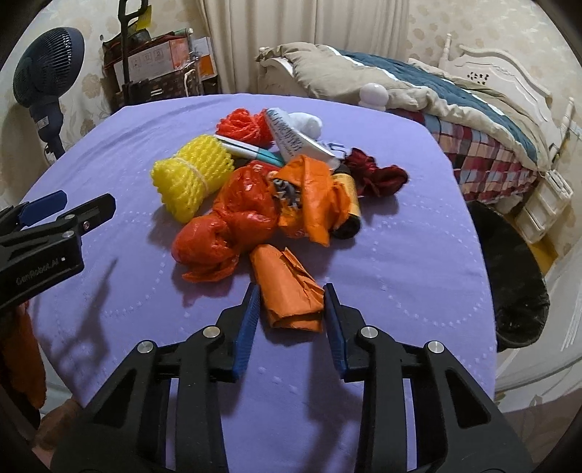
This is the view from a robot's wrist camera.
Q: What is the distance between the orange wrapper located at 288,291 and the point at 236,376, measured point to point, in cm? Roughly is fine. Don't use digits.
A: Five centimetres
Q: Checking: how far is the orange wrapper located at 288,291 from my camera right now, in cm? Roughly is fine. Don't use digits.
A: Eleven centimetres
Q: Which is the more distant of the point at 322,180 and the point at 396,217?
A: The point at 396,217
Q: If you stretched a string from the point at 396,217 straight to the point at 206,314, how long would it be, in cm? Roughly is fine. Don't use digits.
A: Sixteen centimetres
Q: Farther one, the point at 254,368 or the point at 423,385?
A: The point at 254,368
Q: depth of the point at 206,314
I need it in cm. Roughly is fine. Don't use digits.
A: Twelve centimetres
